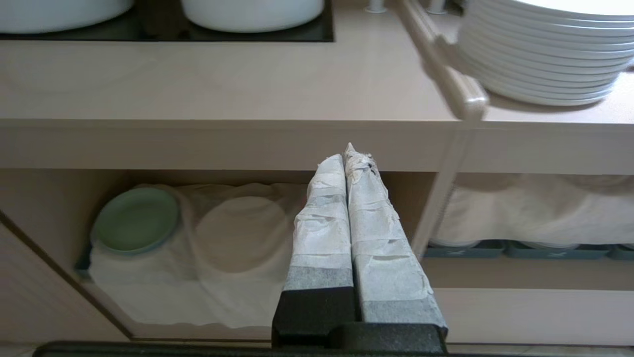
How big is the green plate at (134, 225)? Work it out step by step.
True size ≈ 19.3 cm
Edges: (118, 253), (156, 188)
Size in the image = √((156 - 118)² + (253 - 188)²) = 75 px
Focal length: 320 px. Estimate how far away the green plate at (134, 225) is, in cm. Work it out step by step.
Depth = focal length × true size / size in the image = 320 × 19.3 / 75 = 82.3 cm
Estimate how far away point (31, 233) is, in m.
0.650
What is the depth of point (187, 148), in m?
0.465
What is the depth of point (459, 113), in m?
0.437
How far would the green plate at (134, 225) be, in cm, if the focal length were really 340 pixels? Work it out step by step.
Depth = focal length × true size / size in the image = 340 × 19.3 / 75 = 87.5 cm
